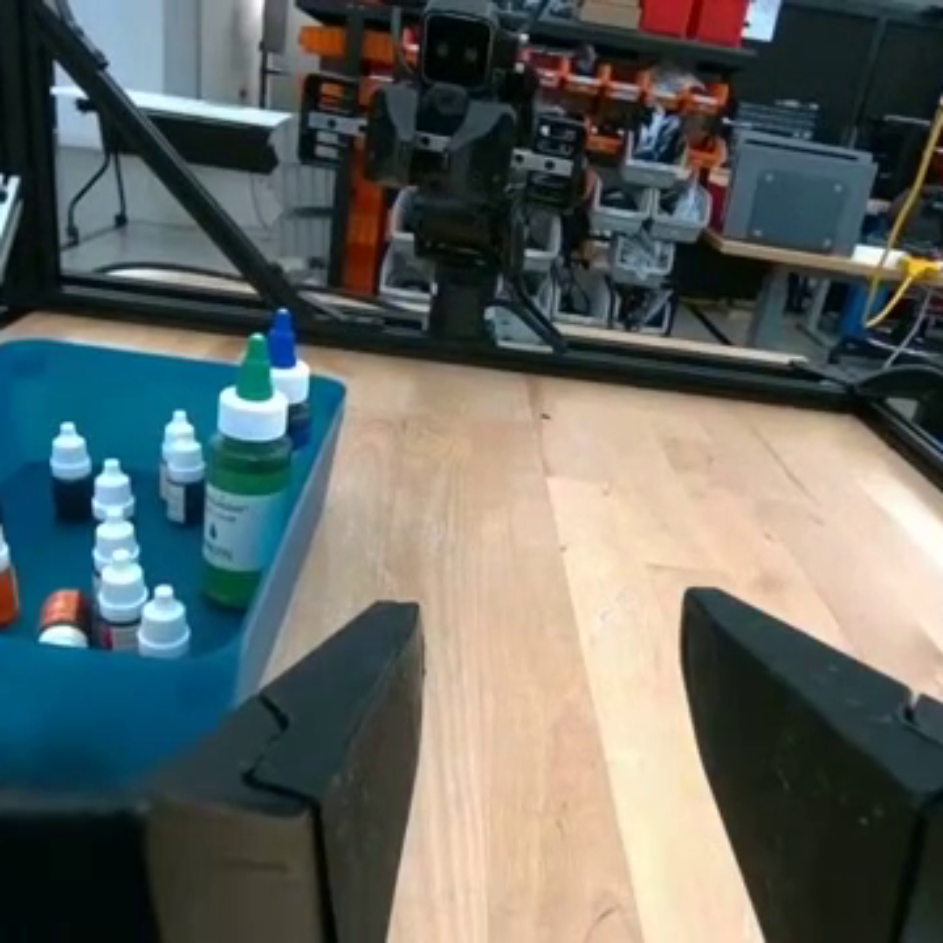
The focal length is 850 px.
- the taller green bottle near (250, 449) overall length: 12 cm
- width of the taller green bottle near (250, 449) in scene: 3 cm
